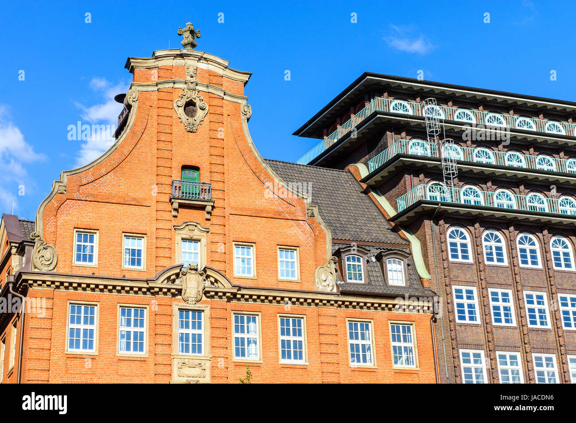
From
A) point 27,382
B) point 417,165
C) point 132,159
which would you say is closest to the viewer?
point 27,382

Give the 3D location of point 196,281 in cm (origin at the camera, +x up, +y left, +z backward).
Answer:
(-310, 404, -3534)

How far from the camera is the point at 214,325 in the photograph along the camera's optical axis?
34.9 m

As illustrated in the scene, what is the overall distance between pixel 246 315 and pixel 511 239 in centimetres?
1573

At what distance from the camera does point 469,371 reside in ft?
129

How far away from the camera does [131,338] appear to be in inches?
1331

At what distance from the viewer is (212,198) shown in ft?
123

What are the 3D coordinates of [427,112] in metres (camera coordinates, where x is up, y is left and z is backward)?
(5.89, -8.31, -47.62)

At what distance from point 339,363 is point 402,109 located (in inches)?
675

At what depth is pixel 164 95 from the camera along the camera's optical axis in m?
38.4

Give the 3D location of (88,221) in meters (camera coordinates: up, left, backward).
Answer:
(-0.44, 8.71, -34.97)

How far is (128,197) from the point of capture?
36031mm

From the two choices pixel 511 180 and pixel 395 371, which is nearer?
pixel 395 371

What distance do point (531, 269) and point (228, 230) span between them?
16.8m

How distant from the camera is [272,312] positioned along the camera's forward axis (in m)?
36.4

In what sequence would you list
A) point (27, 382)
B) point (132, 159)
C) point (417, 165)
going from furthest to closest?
point (417, 165) > point (132, 159) > point (27, 382)

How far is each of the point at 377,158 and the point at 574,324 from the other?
1394cm

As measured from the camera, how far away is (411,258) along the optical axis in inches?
1629

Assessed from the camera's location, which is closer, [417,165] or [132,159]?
[132,159]

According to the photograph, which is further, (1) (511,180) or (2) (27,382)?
(1) (511,180)

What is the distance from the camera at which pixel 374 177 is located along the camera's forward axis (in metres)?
45.2

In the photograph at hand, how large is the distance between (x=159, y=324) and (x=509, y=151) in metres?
24.9

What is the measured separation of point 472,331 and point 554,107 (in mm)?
18236
